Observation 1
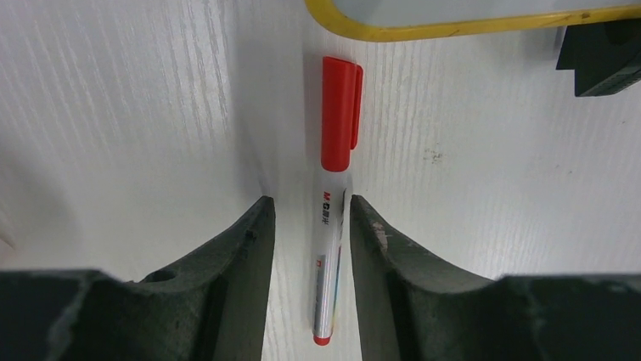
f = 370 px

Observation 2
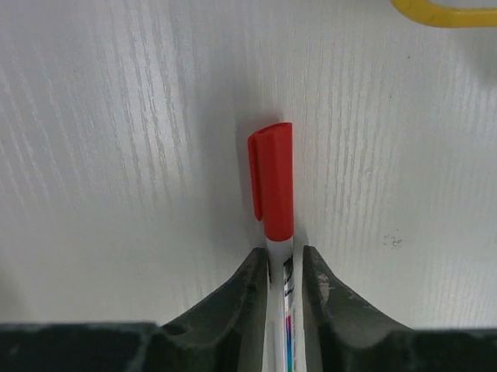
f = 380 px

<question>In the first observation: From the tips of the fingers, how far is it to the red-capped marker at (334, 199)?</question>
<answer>0.4 inches</answer>
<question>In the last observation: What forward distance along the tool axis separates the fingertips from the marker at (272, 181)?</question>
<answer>0.3 inches</answer>
